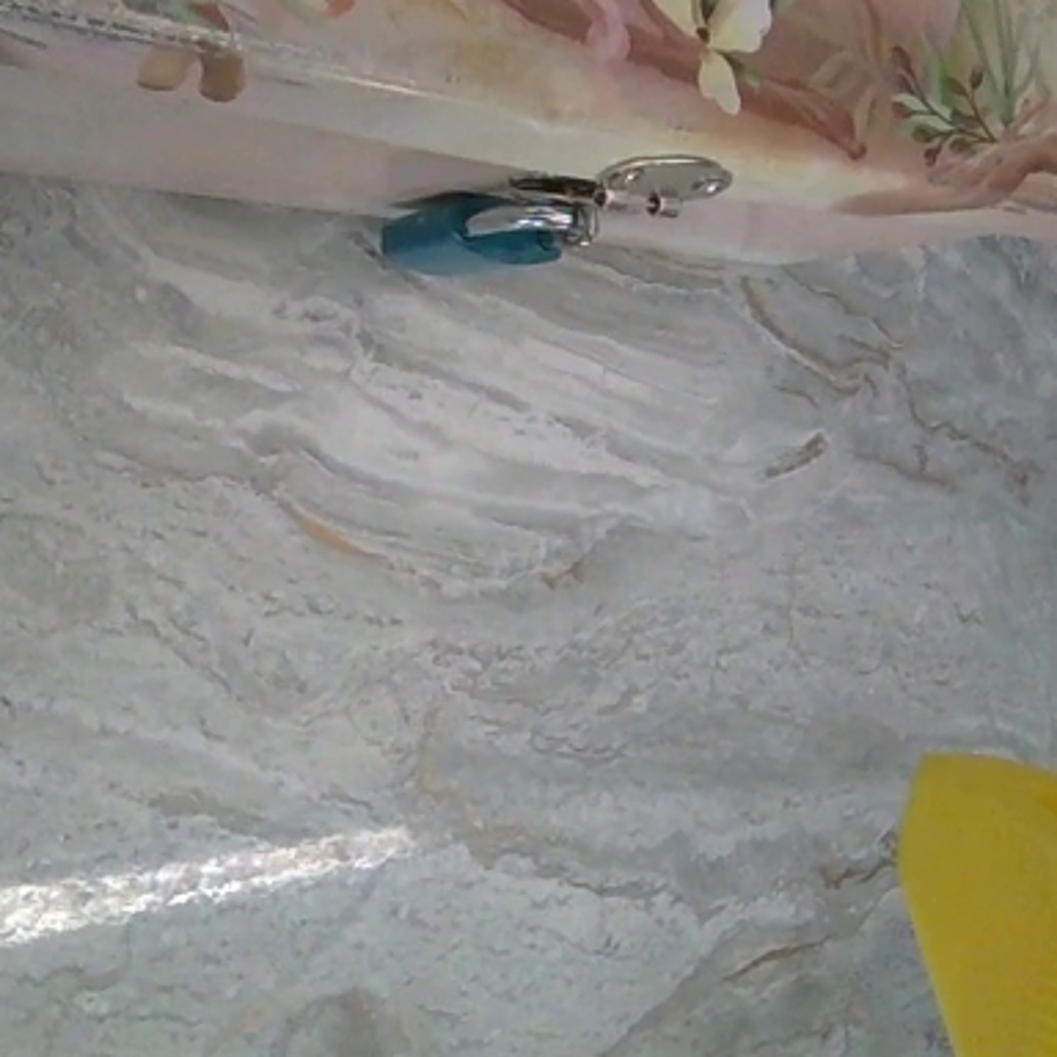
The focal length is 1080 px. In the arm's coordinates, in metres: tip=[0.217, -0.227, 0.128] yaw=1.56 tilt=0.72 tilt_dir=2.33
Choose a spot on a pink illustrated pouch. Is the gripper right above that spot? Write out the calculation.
Pink illustrated pouch: at (510, 1)
Spot straight below the gripper: (83, 627)
Gap right in the image ≈ 0.030 m
Gap up in the image ≈ 0.087 m
Image right, in the arm's axes = (cos(yaw), sin(yaw)) = (cos(1.56), sin(1.56)) = (0.011, 1.000)
Image up, in the arm's axes = (-sin(yaw), cos(yaw)) = (-1.000, 0.011)
Move = gap right * image right + gap up * image up = 0.030 * (0.011, 1.000) + 0.087 * (-1.000, 0.011) = (-0.087, 0.031) m
Target = tip + move = (0.217, -0.227) + (-0.087, 0.031) = (0.130, -0.196) m
Length of the move = sqrt((-0.087)^2 + 0.031^2) = 0.092 m
Lined up (within 0.02 m)? 0.092 >= 0.02, so no
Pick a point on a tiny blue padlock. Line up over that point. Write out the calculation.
Tiny blue padlock: at (461, 235)
Spot straight below the gripper: (83, 627)
Gap right in the image ≈ 0.054 m
Gap up in the image ≈ 0.069 m
Image right, in the arm's axes = (cos(yaw), sin(yaw)) = (cos(1.56), sin(1.56)) = (0.011, 1.000)
Image up, in the arm's axes = (-sin(yaw), cos(yaw)) = (-1.000, 0.011)
Move = gap right * image right + gap up * image up = 0.054 * (0.011, 1.000) + 0.069 * (-1.000, 0.011) = (-0.068, 0.055) m
Target = tip + move = (0.217, -0.227) + (-0.068, 0.055) = (0.149, -0.172) m
Length of the move = sqrt((-0.068)^2 + 0.055^2) = 0.087 m
Lined up to begin with (within 0.02 m)? 0.087 >= 0.02, so no
